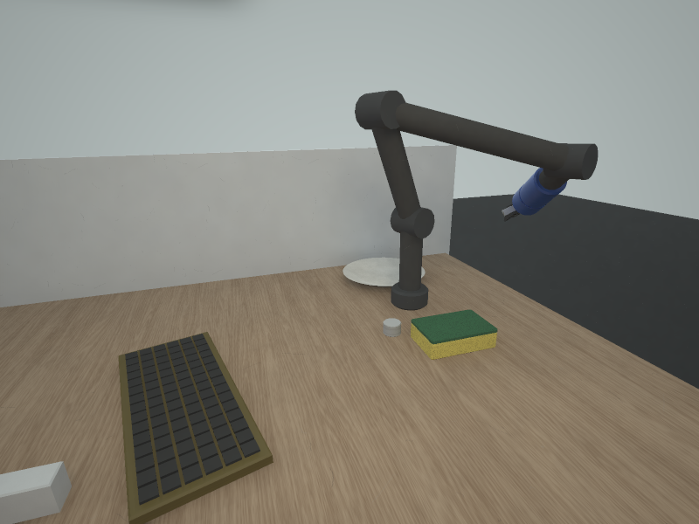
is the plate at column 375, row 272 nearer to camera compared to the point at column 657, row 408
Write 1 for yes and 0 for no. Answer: 0
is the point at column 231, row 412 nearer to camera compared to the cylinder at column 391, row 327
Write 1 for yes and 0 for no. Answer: 1
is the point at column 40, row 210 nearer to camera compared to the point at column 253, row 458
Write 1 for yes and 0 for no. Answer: 0
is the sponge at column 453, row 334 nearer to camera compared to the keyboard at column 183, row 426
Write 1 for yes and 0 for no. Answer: 0
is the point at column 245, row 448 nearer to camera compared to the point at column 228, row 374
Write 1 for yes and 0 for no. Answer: 1
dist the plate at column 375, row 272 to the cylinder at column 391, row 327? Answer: Roughly 29.8 centimetres in a straight line.
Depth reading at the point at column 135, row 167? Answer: Close to 76.0 centimetres.
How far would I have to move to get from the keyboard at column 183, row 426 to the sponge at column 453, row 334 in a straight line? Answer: ~38.0 centimetres
